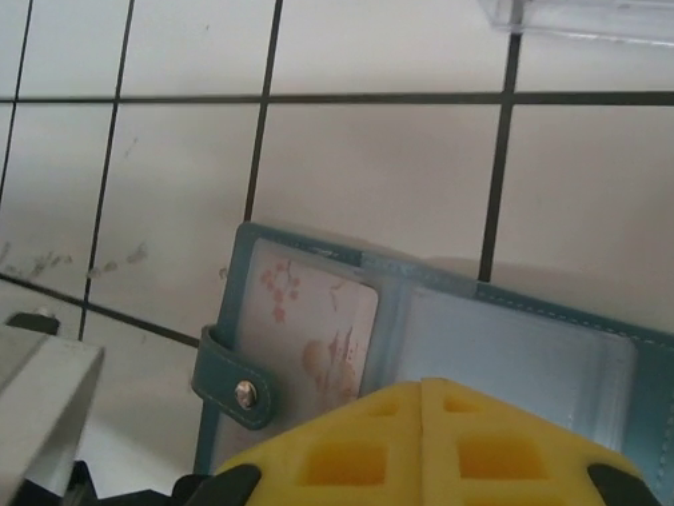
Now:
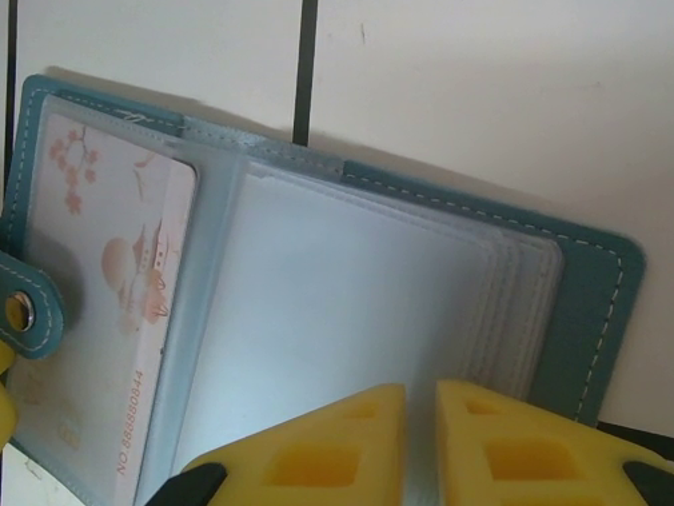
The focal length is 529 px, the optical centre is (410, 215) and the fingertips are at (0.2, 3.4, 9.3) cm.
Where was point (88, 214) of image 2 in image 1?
[291, 322]
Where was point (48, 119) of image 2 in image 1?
[259, 255]
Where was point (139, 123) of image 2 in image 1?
[330, 257]
